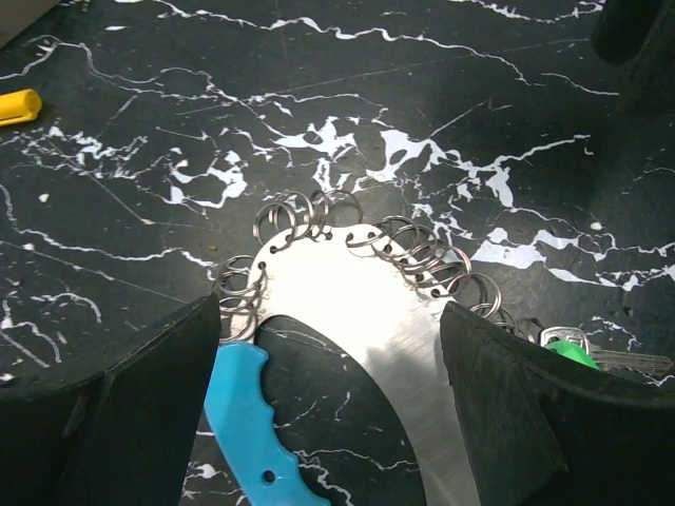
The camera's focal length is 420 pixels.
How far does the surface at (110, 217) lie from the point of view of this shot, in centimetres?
20.9 cm or so.

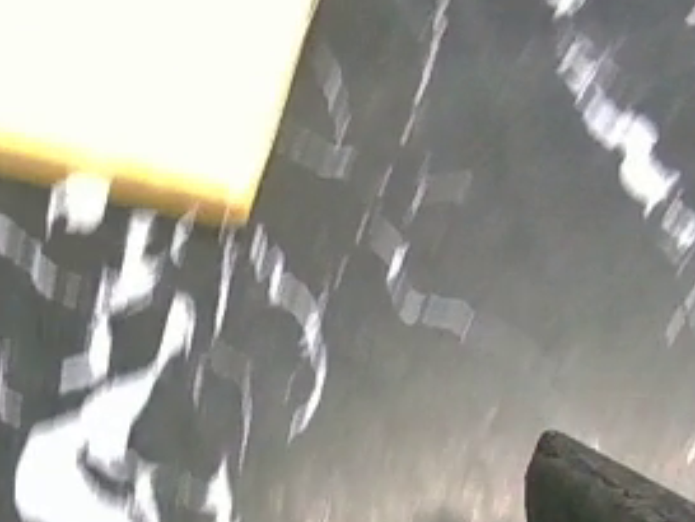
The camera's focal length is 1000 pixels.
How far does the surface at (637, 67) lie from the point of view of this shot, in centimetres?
22.6 cm or so.

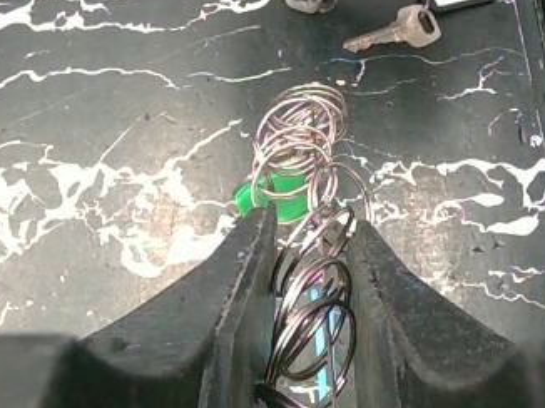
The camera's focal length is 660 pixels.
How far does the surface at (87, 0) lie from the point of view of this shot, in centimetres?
35.2 cm or so.

